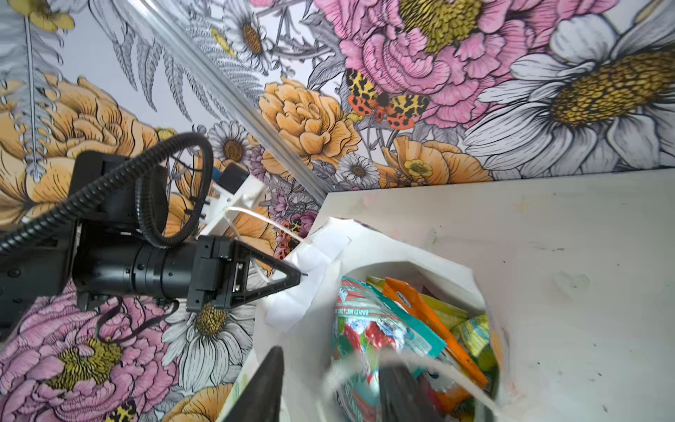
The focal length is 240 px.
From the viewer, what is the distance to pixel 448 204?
0.488m

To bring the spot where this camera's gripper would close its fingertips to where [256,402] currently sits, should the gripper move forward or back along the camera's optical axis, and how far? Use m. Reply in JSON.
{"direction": "back", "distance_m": 0.030}

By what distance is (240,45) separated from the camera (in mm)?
462

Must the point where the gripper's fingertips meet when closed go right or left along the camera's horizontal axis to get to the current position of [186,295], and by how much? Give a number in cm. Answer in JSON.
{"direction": "left", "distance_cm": 14.0}

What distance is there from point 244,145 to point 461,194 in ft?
1.740

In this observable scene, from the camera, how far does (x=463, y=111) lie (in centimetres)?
38.0

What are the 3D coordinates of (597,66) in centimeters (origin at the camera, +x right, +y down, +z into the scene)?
(30.5, -16.5, 27.1)

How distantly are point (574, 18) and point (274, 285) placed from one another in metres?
0.419

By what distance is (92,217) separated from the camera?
0.207m

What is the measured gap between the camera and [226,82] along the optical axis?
55.4 centimetres

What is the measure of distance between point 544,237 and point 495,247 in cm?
6.4

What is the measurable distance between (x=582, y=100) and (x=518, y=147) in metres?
0.094

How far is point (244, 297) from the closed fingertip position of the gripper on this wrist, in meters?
0.179

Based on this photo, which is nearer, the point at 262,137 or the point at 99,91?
the point at 99,91

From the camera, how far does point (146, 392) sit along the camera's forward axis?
497 mm

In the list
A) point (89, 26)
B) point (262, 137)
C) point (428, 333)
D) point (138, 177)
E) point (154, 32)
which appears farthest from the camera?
point (262, 137)

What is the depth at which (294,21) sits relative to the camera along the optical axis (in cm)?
38.0

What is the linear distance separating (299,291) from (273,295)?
0.030m

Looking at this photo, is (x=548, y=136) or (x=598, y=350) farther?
(x=548, y=136)

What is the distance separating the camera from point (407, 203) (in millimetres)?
553

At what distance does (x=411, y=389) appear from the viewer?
6.9 centimetres

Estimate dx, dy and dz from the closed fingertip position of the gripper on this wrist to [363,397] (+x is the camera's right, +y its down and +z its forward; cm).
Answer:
(2.9, 10.0, 12.2)

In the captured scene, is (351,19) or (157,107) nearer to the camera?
(351,19)

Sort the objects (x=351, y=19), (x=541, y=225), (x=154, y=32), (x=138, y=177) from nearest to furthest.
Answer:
(x=138, y=177) → (x=351, y=19) → (x=541, y=225) → (x=154, y=32)

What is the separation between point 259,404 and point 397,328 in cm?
18.4

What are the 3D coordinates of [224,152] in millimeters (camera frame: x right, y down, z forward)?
(-264, -158, 585)

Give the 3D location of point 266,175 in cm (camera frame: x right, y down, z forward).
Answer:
(-18.2, -11.8, 66.5)
